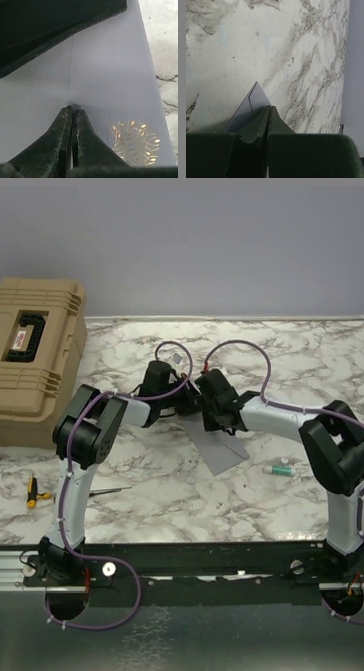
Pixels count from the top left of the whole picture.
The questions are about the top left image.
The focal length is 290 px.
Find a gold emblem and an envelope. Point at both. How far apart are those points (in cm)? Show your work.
Gold emblem: at (135, 142), depth ≈ 15.6 cm
Envelope: at (107, 62), depth ≈ 14.5 cm
Offset across the image ≈ 4.5 cm
Depth offset = 15.6 - 14.5 = 1.1 cm
Total distance = √(offset across the image² + depth offset²) = √(4.5² + 1.1²) = 4.6 cm
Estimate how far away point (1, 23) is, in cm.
10.2
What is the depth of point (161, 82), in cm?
14.7
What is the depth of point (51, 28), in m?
0.114
